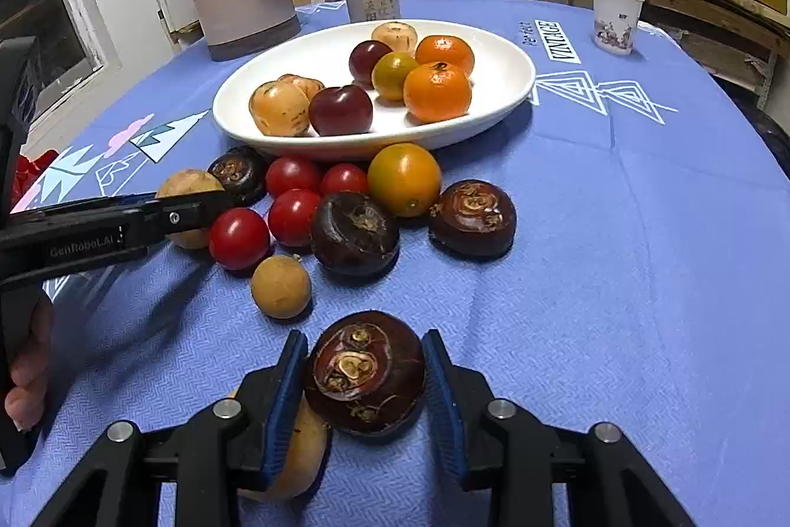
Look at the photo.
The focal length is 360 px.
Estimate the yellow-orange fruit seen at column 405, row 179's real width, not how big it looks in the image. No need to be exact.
4 centimetres

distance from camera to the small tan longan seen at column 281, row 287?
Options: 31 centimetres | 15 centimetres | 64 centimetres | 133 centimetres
15 centimetres

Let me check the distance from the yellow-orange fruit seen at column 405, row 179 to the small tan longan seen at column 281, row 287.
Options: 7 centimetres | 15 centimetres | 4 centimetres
7 centimetres

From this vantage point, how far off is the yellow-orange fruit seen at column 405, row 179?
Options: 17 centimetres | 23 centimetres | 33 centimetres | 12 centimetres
17 centimetres

